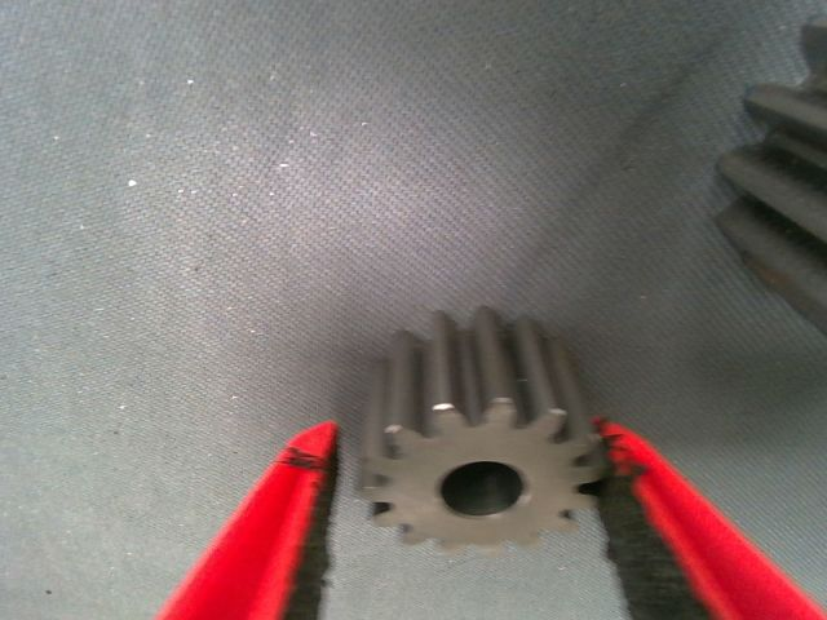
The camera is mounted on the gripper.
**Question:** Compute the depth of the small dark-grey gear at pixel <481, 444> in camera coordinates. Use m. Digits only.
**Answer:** 0.074

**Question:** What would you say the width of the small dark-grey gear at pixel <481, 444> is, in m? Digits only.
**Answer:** 0.036

